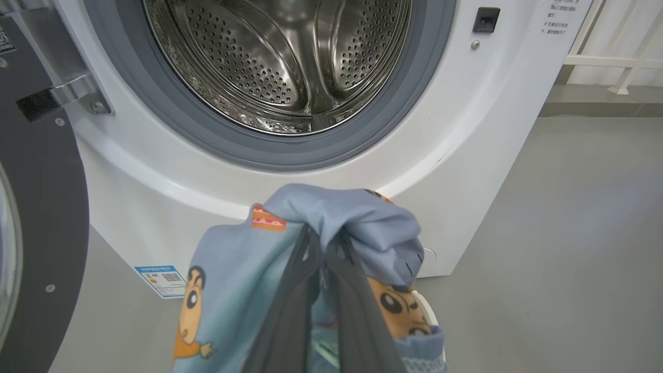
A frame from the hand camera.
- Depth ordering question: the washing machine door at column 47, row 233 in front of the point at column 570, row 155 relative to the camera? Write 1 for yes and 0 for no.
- 1
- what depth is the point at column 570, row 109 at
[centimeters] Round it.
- 114 centimeters.
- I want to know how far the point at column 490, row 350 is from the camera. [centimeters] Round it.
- 42 centimeters.
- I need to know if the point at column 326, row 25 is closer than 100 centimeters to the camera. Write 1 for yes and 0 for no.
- 1
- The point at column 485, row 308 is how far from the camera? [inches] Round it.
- 19 inches.
